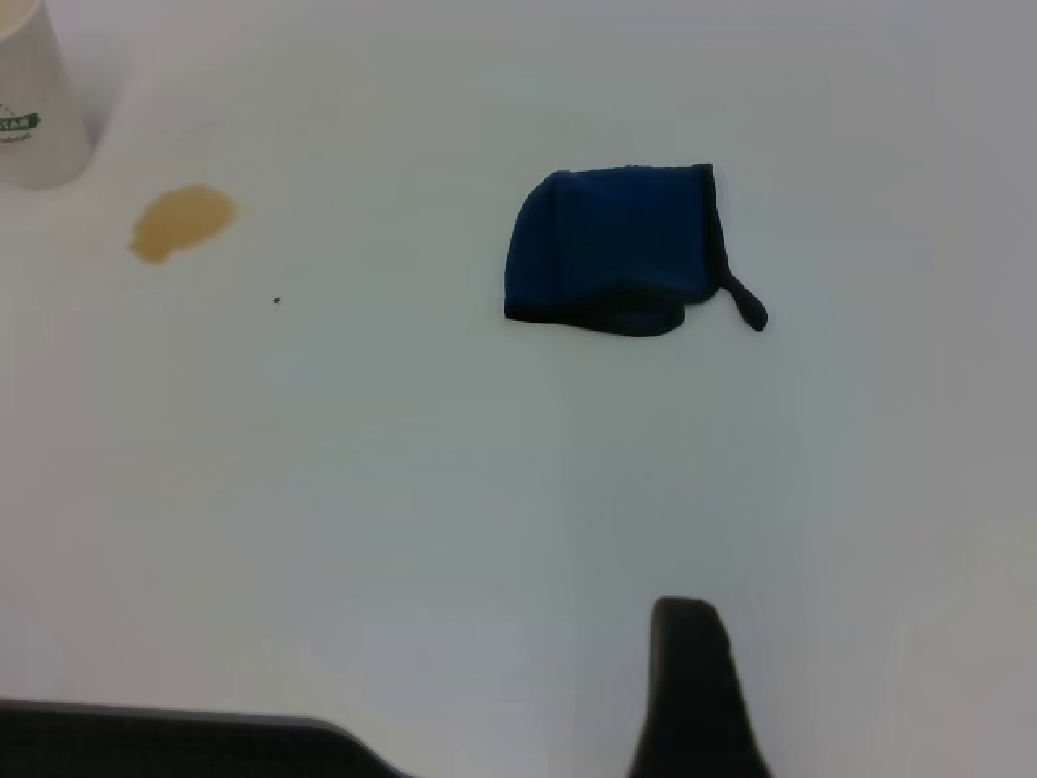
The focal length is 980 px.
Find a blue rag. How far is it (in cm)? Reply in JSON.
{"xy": [618, 247], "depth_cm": 60.6}
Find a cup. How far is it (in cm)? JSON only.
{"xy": [44, 145], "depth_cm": 62.5}
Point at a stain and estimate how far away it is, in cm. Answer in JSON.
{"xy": [185, 218], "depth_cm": 63.6}
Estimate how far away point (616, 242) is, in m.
0.61
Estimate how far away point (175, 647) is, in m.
0.49
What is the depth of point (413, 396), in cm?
56.4
